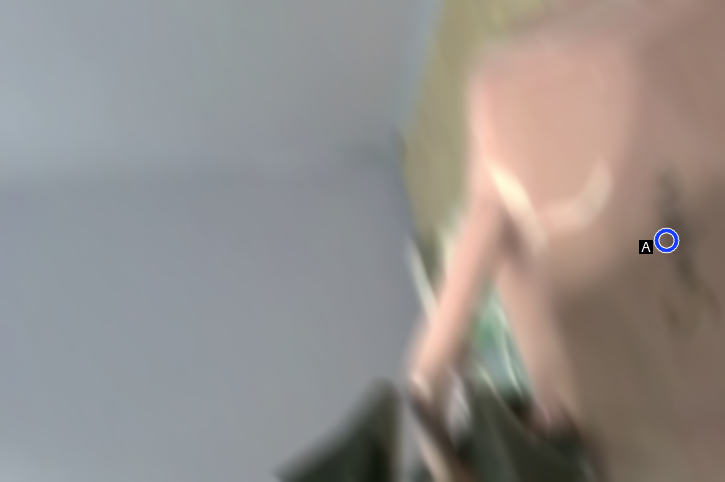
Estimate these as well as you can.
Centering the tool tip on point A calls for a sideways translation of 51 mm right.
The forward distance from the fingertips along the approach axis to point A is 20 mm.
